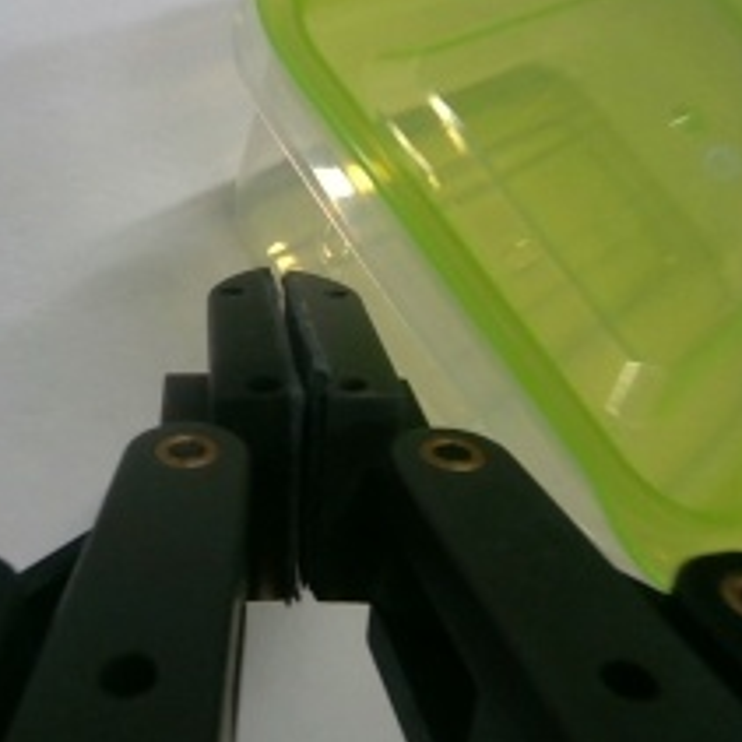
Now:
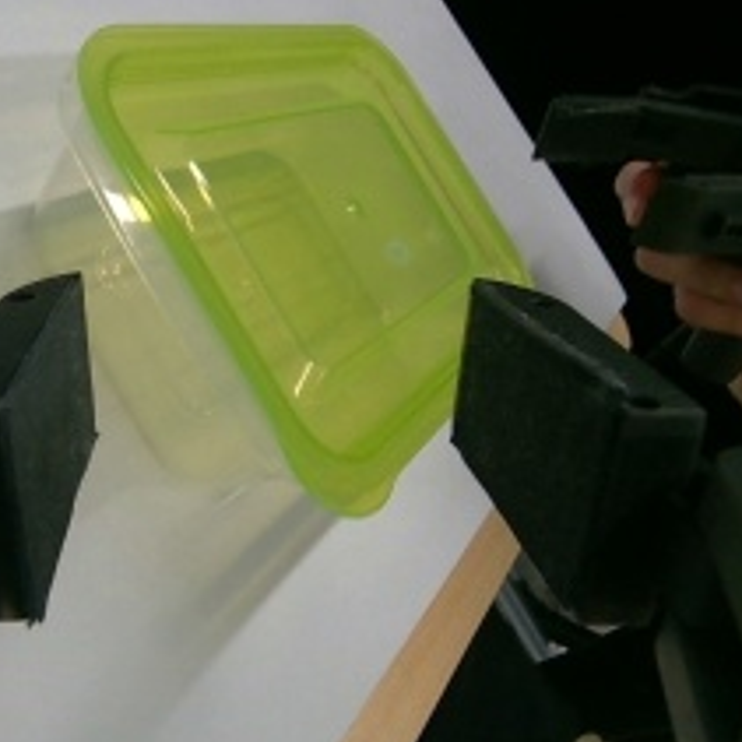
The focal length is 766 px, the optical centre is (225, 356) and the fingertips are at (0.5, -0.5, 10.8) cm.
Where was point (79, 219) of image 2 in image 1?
[288, 192]
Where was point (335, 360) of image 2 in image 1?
[676, 355]
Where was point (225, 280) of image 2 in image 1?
[486, 246]
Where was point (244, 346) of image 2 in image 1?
[514, 336]
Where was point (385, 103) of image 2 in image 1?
out of view
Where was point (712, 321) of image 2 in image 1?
out of view
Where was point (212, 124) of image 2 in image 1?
[455, 36]
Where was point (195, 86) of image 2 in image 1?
out of view
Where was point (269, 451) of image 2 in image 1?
[569, 496]
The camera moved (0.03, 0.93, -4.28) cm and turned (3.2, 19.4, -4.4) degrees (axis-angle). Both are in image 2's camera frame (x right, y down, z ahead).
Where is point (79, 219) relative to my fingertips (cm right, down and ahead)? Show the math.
In image 1: (288, 192)
Lens distortion: small
With the camera's turn undone = (288, 192) rotated by (-3.2, -19.4, 4.4) degrees = (36, 228)
Parallax in x = 36 - 79 = -43 px
Pixels from centre = 36 - 225 = -189 px
Depth = (focal length * move right - pixels from centre * move ahead) / parallax = (766 * 0.03 - (-189) * (-4.28)) / (-43) = (22.98 - 808.92) / (-43) = -785.94 / (-43) = 18.3 cm
Right of the camera = (x - centre x) * depth / focal length = (79 - 225) * 18.3 / 766 = -3.5 cm
Down from the camera = (y - centre y) * depth / focal length = (219 - 356) * 18.3 / 766 = -3.3 cm
Offset = (right, down, depth) - fingertips = (-3.5, -3.3, 18.3) - (0.5, -0.5, 10.8) = (-4.0, -2.8, 7.5) cm
Between the fingers? no
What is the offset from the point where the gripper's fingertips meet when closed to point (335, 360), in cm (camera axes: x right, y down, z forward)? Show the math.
In image 1: (676, 355)
Lens distortion: small
With the camera's turn undone = (676, 355) rotated by (-3.2, -19.4, 4.4) degrees = (373, 417)
Parallax in y = 417 - 360 = 57 px
Pixels from centre = 417 - 356 = 61 px
Depth = (focal length * move down - pixels from centre * move ahead) / parallax = (766 * 0.93 - 61 * (-4.28)) / 57 = (712.38 - (-261.08)) / 57 = 973.46 / 57 = 17.1 cm
Right of the camera = (x - centre x) * depth / focal length = (335 - 225) * 17.1 / 766 = 2.5 cm
Down from the camera = (y - centre y) * depth / focal length = (360 - 356) * 17.1 / 766 = 0.1 cm
Offset = (right, down, depth) - fingertips = (2.5, 0.1, 17.1) - (0.5, -0.5, 10.8) = (2.0, 0.6, 6.3) cm
Between the fingers? no
